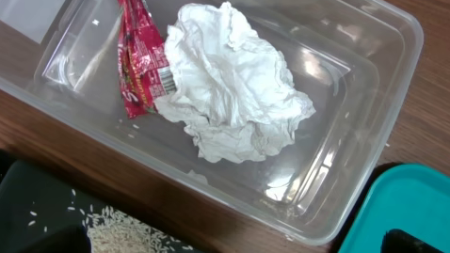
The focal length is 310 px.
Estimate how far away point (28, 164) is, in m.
0.309
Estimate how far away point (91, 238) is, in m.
0.306
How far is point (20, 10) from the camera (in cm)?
26.1
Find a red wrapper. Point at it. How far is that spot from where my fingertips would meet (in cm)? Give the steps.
Where the fingertips would meet: pixel (232, 241), depth ~ 9.5 cm
Red wrapper: pixel (146, 76), depth ~ 29.9 cm
Forward = object depth - fingertip depth = 29.9 - 9.5 = 20.4 cm
Right of the fingertips ~ -8.6 cm
Down from the fingertips ~ -8.9 cm
Total distance = sqrt(forward**2 + right**2 + down**2) = sqrt(20.4**2 + (-8.6)**2 + (-8.9)**2) = 23.9 cm
